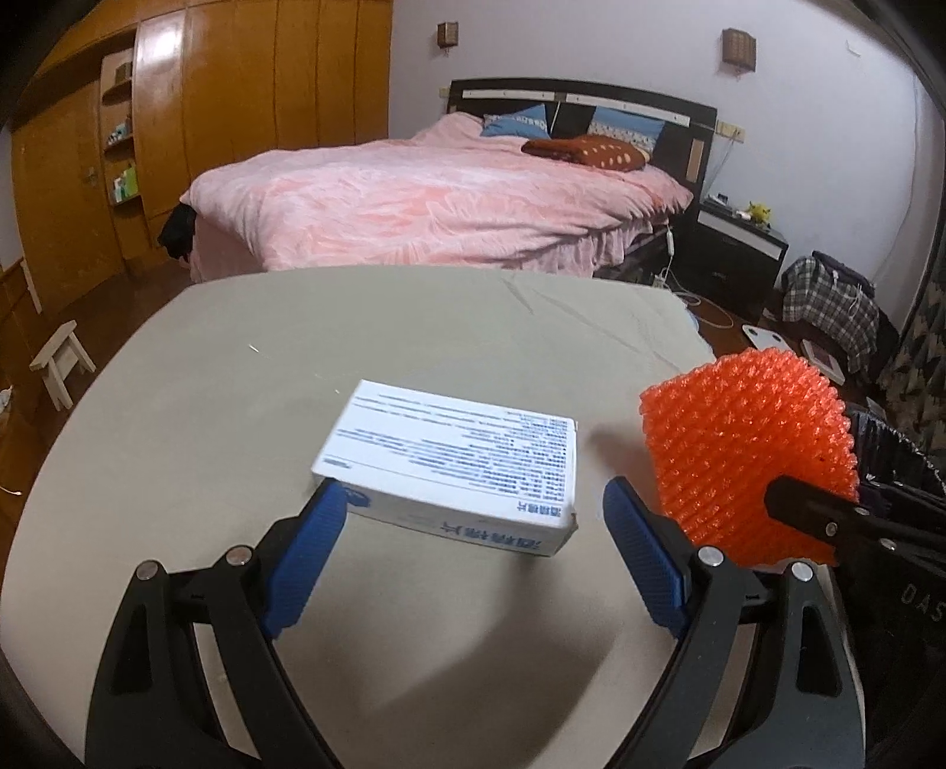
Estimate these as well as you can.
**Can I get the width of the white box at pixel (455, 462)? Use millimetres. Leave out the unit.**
60

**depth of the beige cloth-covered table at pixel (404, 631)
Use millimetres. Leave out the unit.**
113

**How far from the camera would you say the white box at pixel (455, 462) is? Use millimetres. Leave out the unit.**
138

